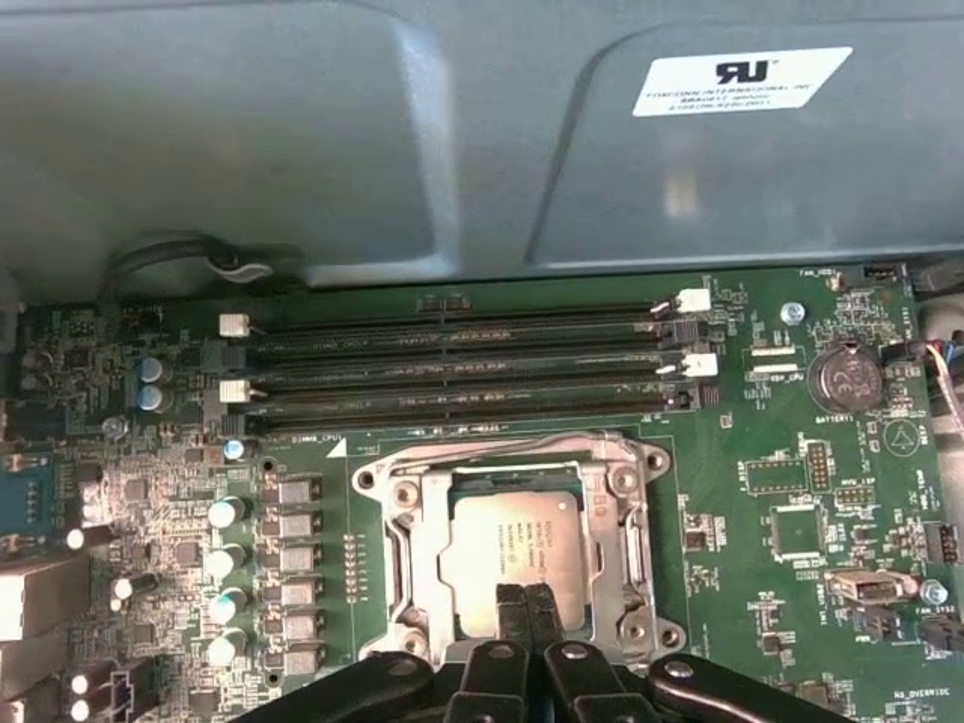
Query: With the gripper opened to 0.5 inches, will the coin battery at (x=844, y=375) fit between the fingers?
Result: no
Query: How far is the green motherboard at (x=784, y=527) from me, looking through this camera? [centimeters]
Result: 19.4 centimeters
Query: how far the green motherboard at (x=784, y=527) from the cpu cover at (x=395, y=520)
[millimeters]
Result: 127 millimeters
